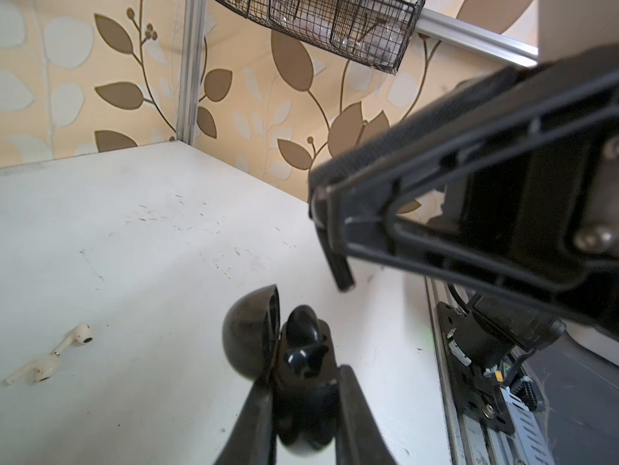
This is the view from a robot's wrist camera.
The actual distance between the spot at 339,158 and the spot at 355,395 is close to 7 cm.
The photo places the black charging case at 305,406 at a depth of 7 cm.
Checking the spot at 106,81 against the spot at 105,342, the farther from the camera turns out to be the spot at 106,81.
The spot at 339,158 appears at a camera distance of 7 cm.
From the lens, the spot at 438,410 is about 31 cm away.
